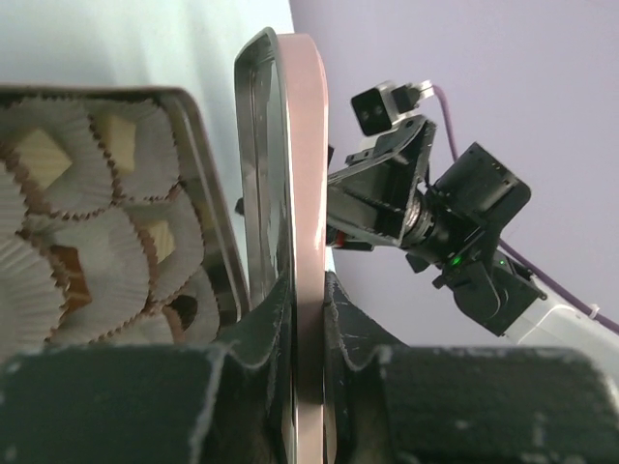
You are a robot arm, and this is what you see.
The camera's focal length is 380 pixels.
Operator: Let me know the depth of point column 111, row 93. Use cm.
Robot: ~21.4 cm
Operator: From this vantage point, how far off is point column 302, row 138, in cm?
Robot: ~10.0 cm
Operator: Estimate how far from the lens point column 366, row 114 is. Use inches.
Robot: ~13.8 in
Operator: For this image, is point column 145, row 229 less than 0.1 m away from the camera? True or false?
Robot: false
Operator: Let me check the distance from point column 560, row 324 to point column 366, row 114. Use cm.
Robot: ~26.4 cm
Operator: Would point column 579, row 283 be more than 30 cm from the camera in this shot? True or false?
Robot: true
